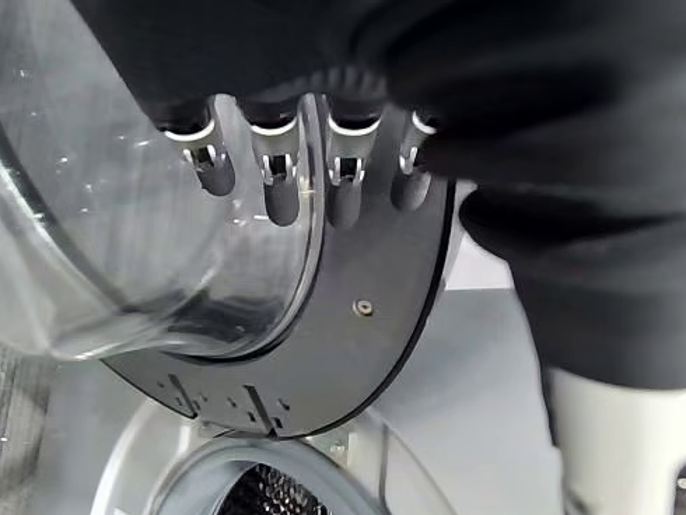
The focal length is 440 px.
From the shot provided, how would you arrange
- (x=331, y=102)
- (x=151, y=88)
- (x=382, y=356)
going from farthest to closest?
(x=382, y=356)
(x=331, y=102)
(x=151, y=88)

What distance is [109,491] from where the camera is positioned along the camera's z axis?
391 mm

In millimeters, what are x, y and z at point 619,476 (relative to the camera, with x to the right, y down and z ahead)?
(37, 30, 61)

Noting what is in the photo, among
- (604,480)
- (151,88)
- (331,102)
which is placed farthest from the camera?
(331,102)

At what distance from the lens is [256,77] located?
0.08 metres

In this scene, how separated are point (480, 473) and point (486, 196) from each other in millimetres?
208

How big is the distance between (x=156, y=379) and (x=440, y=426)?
206 millimetres

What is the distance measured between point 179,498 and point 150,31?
0.40m

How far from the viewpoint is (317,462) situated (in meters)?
0.28

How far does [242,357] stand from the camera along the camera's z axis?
0.815 ft

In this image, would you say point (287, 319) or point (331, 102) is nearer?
point (331, 102)

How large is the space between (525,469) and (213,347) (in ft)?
0.59

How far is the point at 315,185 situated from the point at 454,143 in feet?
0.40

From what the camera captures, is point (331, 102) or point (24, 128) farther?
point (24, 128)

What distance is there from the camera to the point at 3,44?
214 mm

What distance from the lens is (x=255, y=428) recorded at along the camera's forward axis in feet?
0.91

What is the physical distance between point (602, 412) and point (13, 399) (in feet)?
2.10

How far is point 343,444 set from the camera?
273 millimetres

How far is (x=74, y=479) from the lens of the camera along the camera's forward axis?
15.90 inches

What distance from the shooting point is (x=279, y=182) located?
15.9 centimetres

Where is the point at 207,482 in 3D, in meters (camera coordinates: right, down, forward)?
(-0.112, 0.186, 0.353)

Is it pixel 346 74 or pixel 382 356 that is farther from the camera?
pixel 382 356

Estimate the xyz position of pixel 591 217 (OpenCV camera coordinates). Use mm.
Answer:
(28, -4, 51)
